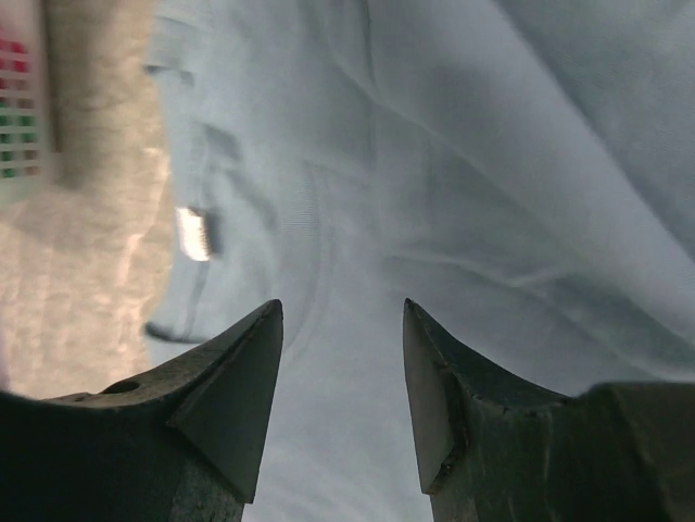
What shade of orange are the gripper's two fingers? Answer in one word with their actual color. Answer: Black
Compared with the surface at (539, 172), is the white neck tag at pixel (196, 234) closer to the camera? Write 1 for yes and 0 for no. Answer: 0
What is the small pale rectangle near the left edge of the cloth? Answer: It looks like a white tag attached to the garment.
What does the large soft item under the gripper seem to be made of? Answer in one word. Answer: Fabric
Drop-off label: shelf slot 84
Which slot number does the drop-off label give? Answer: Slot 84
